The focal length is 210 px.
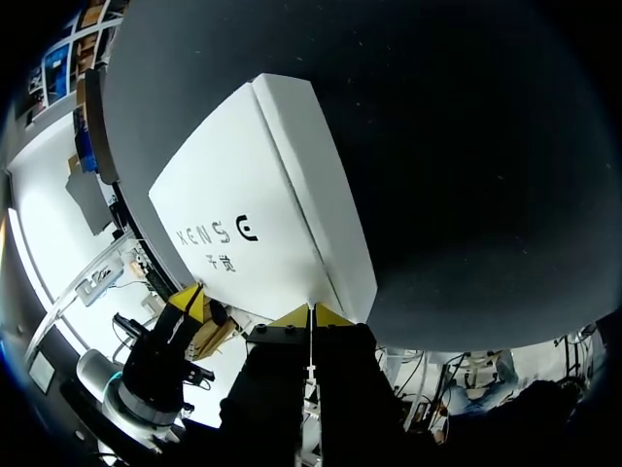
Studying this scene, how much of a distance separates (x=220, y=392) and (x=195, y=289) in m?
3.956

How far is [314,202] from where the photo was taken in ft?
0.264

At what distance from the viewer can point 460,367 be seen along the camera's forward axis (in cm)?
114.0

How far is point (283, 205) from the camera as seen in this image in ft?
0.267

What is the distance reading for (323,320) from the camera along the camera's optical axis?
0.291ft

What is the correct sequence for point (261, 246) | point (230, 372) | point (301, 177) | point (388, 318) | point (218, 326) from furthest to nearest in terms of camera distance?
point (230, 372) > point (218, 326) > point (388, 318) > point (261, 246) > point (301, 177)

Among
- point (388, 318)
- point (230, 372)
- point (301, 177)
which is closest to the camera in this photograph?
point (301, 177)

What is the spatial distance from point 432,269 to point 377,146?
7.7 centimetres

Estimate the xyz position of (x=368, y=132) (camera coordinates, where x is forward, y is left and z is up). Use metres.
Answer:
(0.085, -0.026, 0.047)

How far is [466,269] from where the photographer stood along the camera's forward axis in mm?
93

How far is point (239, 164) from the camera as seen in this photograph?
79 millimetres

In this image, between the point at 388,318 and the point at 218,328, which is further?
the point at 218,328

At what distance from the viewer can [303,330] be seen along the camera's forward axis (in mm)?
79

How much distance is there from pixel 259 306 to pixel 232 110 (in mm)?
128

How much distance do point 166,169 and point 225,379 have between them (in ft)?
13.329

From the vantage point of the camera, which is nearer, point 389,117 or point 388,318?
point 389,117

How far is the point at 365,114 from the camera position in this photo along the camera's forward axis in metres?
0.080

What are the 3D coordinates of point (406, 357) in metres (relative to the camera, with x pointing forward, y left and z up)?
(0.891, -0.514, -0.680)

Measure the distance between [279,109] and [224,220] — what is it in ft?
0.217

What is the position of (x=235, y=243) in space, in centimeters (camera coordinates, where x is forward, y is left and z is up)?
(11.1, 4.4, -0.6)

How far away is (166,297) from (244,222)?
4.664ft

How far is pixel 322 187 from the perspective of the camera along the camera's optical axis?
0.276ft

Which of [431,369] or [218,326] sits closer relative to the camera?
[431,369]
